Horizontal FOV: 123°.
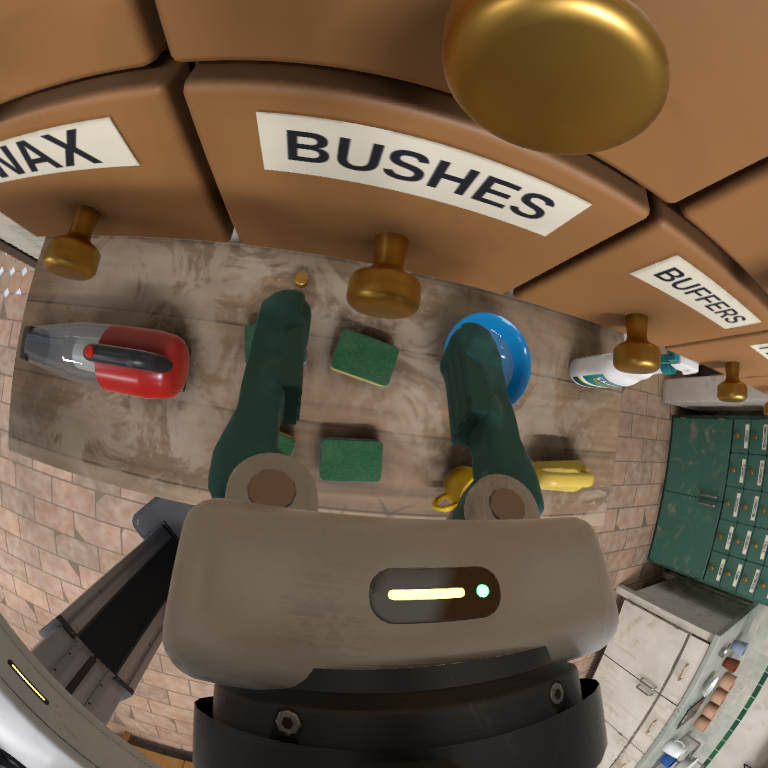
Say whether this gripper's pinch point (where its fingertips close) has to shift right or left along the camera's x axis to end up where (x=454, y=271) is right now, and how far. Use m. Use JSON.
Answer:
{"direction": "right", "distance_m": 0.032}

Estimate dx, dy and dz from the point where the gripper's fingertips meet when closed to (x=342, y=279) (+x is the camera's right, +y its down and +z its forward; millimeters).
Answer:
(-68, -157, 454)

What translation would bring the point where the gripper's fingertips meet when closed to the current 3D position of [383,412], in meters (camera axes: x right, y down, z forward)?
(0.001, 0.063, 0.457)

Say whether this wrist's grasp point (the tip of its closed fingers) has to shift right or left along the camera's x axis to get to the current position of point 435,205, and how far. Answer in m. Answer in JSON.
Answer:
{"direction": "right", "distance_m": 0.017}

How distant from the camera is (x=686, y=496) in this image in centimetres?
156.0

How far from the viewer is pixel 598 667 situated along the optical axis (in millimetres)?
1517

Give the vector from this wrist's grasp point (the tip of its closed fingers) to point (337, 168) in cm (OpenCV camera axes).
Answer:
(-1.1, -4.0, -3.9)

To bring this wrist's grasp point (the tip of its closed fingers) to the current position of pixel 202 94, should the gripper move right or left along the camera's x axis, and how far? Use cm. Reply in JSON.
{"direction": "left", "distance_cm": 3.9}

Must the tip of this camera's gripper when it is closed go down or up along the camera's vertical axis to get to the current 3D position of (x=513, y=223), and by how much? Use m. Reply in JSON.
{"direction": "up", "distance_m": 0.032}

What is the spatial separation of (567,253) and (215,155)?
11.7 centimetres

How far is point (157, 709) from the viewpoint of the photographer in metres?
1.108

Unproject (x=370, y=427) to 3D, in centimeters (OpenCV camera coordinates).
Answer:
(-2.2, 7.0, 57.3)

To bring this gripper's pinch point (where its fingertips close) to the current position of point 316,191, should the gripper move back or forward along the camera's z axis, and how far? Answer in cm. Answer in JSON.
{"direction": "back", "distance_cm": 2.6}

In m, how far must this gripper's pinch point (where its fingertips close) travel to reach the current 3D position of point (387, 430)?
0.466

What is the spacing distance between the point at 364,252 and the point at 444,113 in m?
0.080

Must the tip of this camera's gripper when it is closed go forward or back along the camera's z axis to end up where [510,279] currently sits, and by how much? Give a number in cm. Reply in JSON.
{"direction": "forward", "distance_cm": 2.1}

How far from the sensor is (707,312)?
11.6 centimetres

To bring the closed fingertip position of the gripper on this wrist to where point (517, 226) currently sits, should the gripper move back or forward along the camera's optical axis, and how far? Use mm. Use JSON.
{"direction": "back", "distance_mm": 22}

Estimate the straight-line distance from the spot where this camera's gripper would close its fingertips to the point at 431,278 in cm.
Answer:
52.0

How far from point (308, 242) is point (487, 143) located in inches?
3.40
